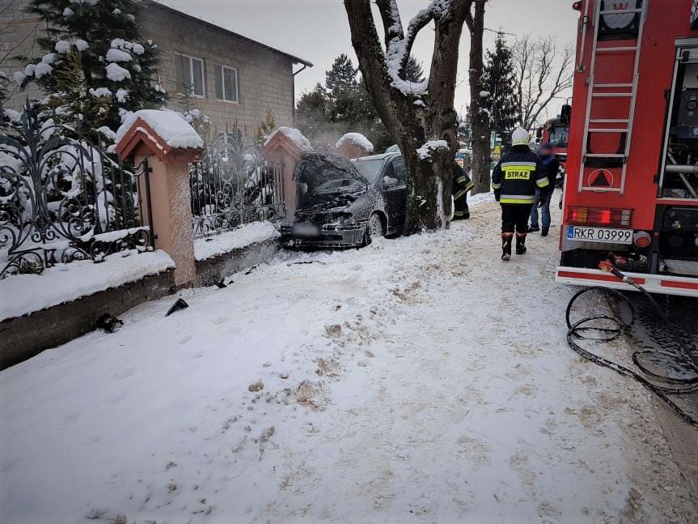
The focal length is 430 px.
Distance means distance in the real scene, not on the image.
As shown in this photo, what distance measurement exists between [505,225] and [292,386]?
5.28 meters

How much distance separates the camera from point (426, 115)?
8672 millimetres

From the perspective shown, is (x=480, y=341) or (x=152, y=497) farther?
(x=480, y=341)

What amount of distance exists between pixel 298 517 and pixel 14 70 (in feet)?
52.2

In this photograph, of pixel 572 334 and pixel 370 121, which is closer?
pixel 572 334

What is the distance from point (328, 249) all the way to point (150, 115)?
367 cm

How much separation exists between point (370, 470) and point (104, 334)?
2.88 m

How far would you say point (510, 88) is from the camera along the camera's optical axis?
3133cm

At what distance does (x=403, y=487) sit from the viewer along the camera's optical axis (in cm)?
243

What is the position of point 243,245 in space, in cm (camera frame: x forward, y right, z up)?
(672, -163, 25)

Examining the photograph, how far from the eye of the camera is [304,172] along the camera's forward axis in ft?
28.0

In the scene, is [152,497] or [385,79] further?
[385,79]

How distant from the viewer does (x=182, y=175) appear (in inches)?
210

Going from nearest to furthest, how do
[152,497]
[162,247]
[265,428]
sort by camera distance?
[152,497]
[265,428]
[162,247]

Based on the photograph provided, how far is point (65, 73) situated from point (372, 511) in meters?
7.26

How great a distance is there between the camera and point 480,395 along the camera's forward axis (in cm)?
329

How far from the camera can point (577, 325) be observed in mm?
4457

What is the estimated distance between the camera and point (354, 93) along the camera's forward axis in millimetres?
21609

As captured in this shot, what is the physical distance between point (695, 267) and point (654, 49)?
2.11 meters

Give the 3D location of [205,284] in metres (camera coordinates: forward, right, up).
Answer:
(5.90, -1.95, -0.31)

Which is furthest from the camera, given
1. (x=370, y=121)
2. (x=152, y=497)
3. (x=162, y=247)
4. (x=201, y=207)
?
(x=370, y=121)

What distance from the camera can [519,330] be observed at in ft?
14.8

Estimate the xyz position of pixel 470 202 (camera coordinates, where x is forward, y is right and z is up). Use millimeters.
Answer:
(17156, 4791, 2364)
